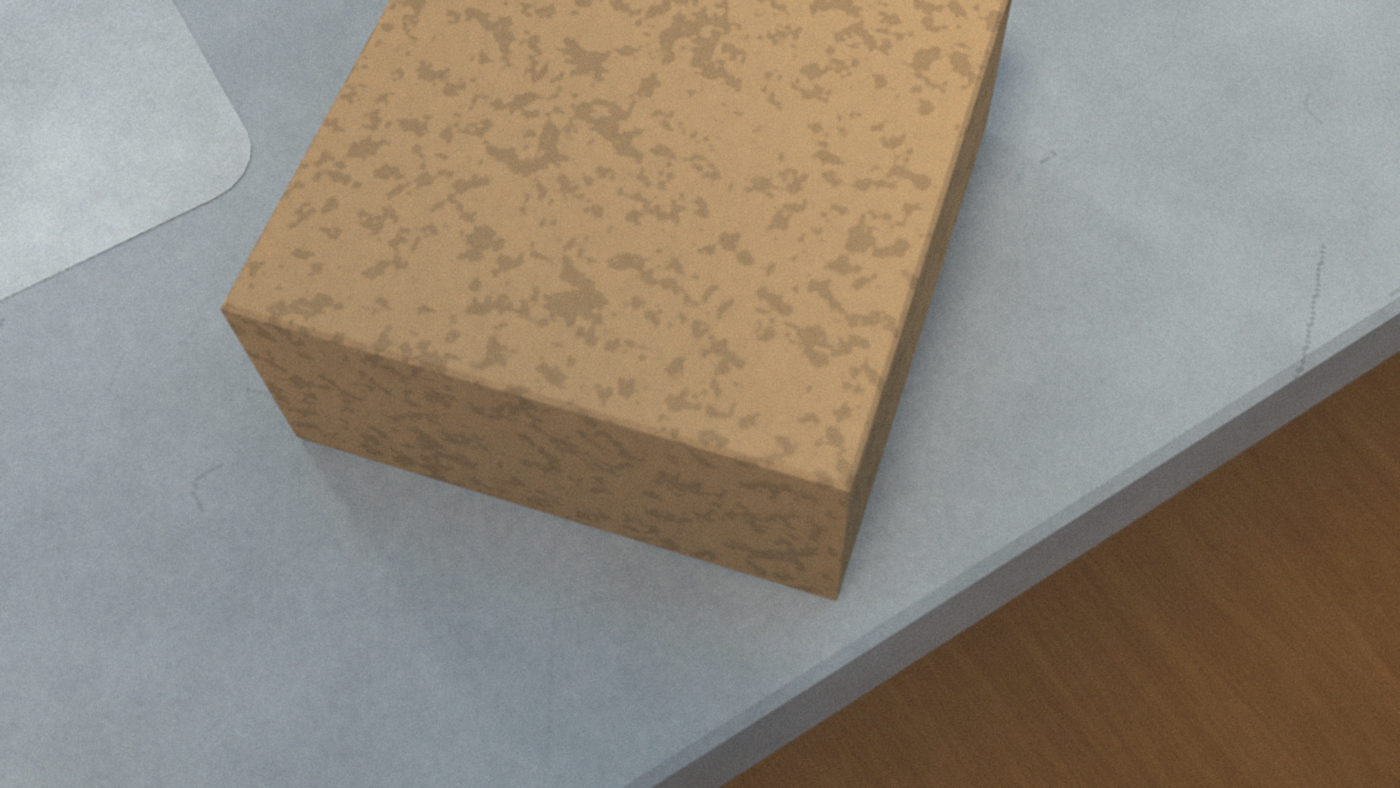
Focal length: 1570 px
Q: Next, the distance between the surface at (753,151) and the box seen at (629,258). Answer in cm. Number only.
A: 2.6
Q: Estimate the camera's range to the box seen at (629,258). Answer in cm. Number only.
A: 23.1
Q: is the surface at (485,149) closer than 20cm to the camera
Answer yes or no.
A: no
